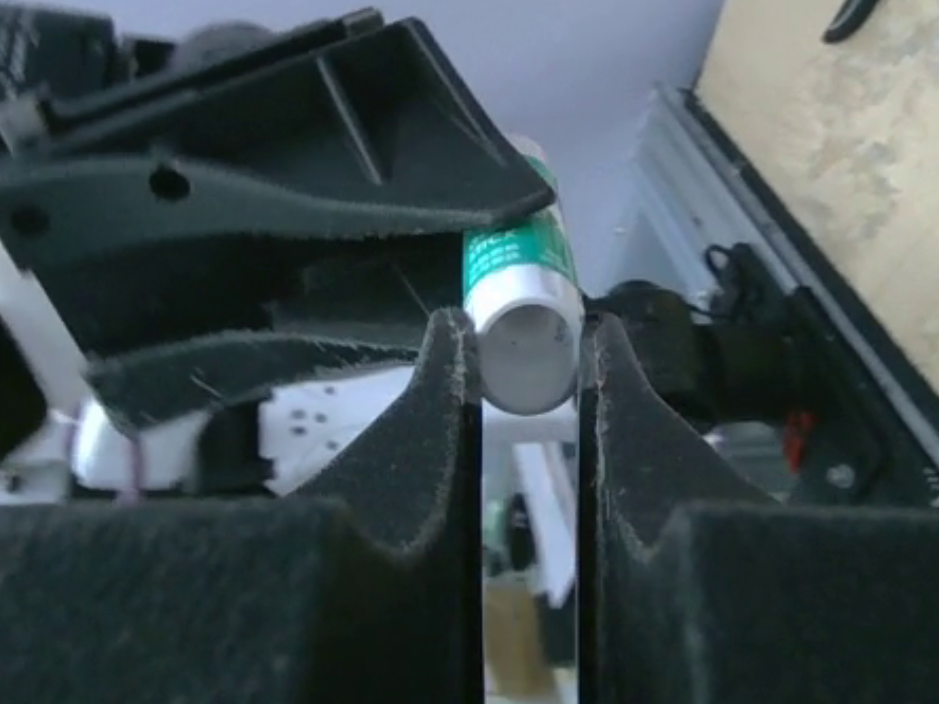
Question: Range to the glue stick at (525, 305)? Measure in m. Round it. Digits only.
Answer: 0.14

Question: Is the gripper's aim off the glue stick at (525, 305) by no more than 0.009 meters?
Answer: no

